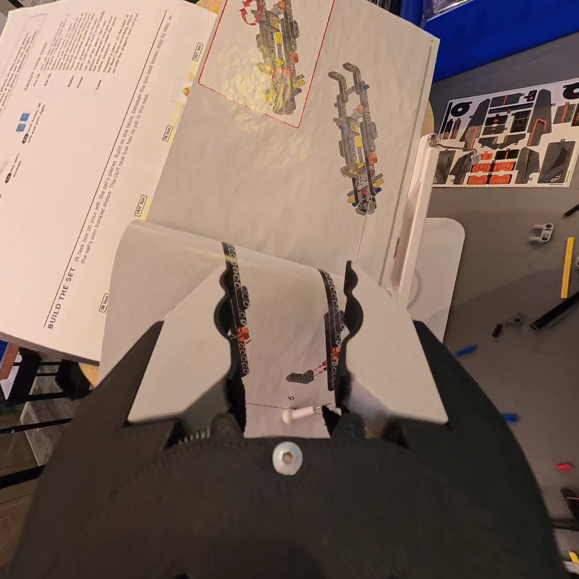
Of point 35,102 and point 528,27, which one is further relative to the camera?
point 528,27

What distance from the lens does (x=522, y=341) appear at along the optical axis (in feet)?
0.925

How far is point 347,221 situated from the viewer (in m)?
0.201

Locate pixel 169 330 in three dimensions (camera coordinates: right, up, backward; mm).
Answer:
(-42, -14, -86)

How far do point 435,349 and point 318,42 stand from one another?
0.266m

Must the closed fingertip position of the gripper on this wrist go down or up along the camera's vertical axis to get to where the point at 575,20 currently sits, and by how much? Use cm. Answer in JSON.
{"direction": "up", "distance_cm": 32.7}

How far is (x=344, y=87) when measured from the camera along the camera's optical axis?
0.210 metres

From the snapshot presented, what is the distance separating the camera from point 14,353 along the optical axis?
103.2cm

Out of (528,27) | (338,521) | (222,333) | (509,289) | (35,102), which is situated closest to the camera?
(338,521)

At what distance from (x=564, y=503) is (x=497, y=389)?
0.108 m

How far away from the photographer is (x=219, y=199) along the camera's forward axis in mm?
181

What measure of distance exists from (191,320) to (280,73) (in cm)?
21.9

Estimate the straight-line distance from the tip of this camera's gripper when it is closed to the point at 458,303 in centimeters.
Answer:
28.5

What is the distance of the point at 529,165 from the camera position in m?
0.316

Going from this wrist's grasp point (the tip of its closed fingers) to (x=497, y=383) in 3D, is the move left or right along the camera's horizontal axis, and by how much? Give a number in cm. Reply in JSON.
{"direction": "right", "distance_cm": 24.4}

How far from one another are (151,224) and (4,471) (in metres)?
3.819

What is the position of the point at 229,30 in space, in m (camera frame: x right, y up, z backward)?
(-0.048, 0.203, -0.191)

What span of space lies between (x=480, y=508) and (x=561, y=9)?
553 mm

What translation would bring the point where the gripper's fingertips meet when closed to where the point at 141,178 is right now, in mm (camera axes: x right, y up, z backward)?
(-107, 65, -25)

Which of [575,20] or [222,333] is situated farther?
[575,20]

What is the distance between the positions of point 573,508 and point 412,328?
333mm

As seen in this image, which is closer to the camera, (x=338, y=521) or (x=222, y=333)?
(x=338, y=521)

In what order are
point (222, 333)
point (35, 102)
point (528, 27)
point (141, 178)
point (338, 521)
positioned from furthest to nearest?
1. point (528, 27)
2. point (35, 102)
3. point (141, 178)
4. point (222, 333)
5. point (338, 521)

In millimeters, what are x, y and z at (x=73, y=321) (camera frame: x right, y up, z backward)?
(-148, -22, -166)

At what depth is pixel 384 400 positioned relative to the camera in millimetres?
63

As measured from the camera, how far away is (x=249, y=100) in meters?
0.191

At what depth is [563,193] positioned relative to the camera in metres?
0.293
